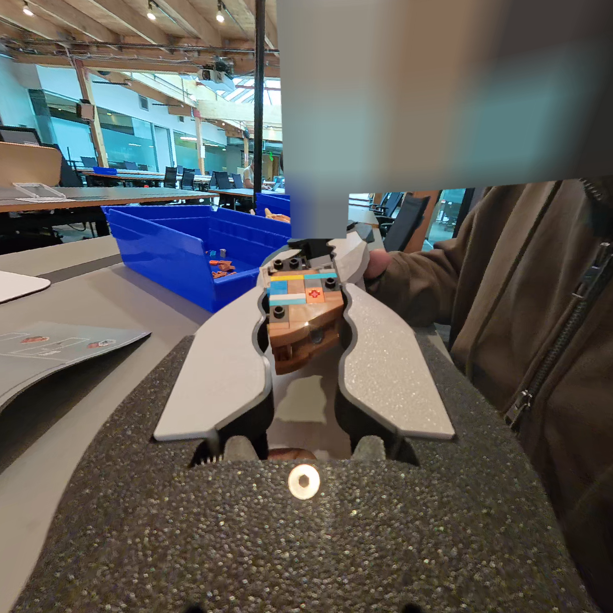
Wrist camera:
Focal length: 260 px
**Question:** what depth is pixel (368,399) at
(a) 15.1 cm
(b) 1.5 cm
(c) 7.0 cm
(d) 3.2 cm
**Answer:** c

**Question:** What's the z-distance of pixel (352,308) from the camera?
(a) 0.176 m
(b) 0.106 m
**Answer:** b

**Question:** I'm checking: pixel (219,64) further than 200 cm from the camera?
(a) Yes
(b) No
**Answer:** a

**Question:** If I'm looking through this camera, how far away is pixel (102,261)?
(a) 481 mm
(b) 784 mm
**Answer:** a

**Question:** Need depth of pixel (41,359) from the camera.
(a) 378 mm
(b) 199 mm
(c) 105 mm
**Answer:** b

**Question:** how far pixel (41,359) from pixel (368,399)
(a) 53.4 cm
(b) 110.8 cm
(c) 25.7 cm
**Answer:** c

